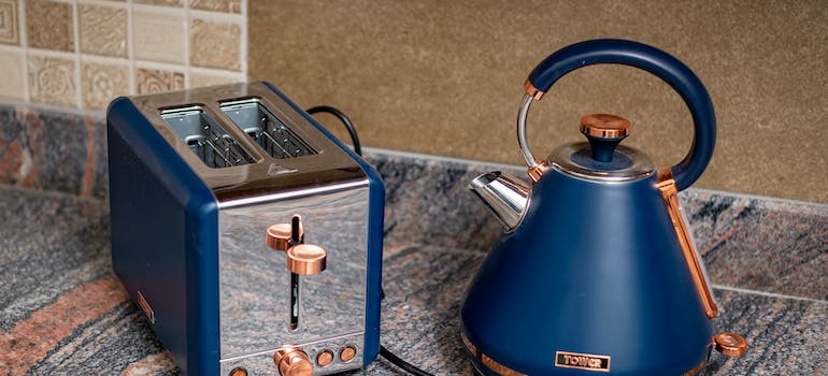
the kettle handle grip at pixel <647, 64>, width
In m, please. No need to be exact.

~0.15 meters

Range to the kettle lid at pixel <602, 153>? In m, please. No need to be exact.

~1.29 meters

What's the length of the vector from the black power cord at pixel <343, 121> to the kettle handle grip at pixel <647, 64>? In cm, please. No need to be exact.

~35 centimeters

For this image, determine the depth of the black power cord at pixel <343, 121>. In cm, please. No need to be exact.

~151 centimeters

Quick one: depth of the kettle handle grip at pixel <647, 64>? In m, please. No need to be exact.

~1.27 meters

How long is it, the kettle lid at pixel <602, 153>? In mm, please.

~80 millimeters

